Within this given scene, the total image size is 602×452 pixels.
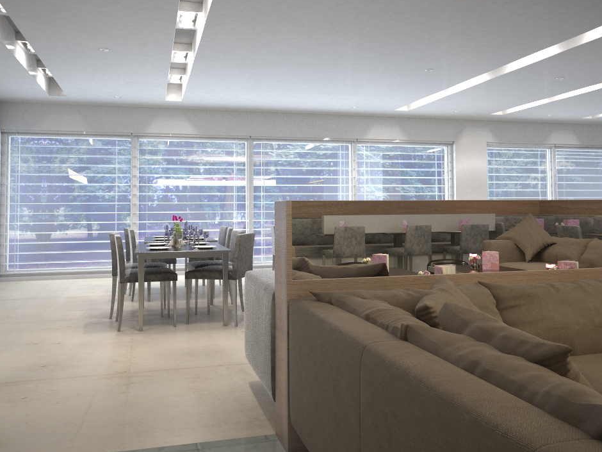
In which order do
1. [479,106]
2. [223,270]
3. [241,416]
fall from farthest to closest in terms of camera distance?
[479,106], [223,270], [241,416]

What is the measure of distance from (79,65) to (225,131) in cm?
304

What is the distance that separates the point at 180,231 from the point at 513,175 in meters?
7.07

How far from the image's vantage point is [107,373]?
3463 millimetres

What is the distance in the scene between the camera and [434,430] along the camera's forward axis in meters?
1.12

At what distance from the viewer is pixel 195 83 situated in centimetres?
677

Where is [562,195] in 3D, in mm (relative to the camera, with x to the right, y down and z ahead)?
(4843, -570, 10458)

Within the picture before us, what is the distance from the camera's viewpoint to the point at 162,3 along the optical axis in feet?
13.4

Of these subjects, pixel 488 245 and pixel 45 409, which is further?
pixel 45 409

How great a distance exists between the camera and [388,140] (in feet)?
30.8

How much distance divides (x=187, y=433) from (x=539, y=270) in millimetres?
1735

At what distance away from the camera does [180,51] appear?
596cm

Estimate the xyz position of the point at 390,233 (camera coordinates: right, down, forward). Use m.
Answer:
(0.38, 0.03, 2.41)

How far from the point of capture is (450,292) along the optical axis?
1.98 metres

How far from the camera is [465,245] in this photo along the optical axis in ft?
8.23

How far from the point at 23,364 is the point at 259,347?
1.81 meters

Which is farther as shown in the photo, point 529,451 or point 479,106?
point 479,106

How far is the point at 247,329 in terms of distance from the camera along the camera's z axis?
3.12m

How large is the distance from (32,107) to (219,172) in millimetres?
2803

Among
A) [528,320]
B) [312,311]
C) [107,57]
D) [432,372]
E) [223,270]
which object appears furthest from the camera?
[107,57]

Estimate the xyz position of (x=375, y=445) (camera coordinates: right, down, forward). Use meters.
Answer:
(0.18, 0.53, 1.40)

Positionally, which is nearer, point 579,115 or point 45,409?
point 45,409

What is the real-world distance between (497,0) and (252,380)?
3169 mm
